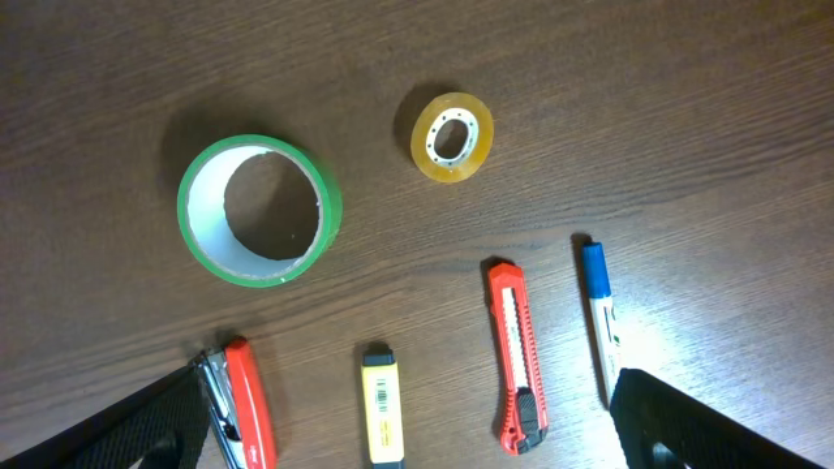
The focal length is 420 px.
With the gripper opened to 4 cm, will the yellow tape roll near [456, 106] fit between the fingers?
Nope
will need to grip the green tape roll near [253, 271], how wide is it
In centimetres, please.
8.8 cm
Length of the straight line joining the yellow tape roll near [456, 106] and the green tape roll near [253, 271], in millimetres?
164 mm
